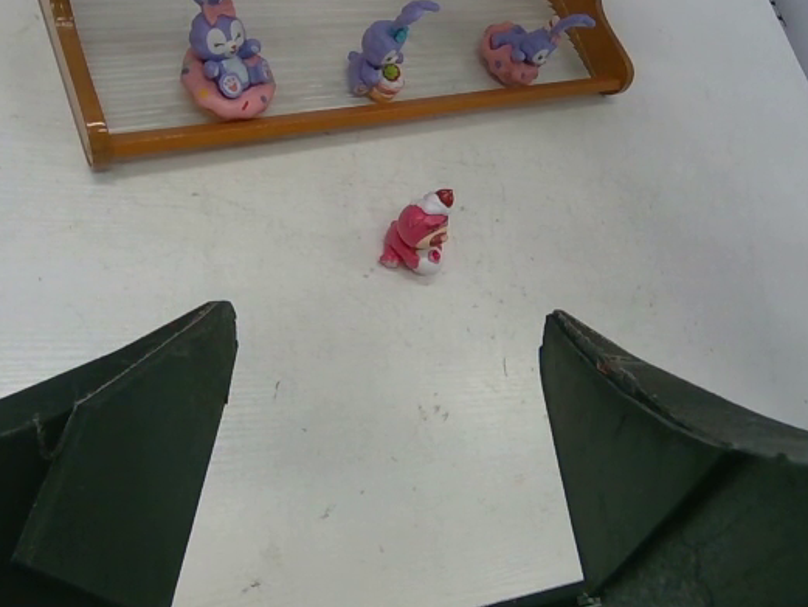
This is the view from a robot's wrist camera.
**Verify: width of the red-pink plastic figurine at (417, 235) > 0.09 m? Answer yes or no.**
no

